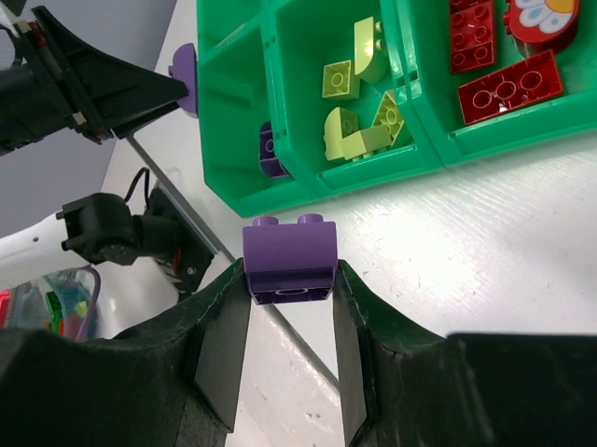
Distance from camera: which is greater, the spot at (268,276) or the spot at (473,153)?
spot at (473,153)
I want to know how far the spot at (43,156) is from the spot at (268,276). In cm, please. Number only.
72.8
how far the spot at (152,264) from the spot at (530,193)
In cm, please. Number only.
57.1
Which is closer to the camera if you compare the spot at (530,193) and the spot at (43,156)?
spot at (530,193)
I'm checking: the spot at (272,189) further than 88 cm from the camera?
no
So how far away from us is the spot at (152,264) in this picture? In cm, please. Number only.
63.1
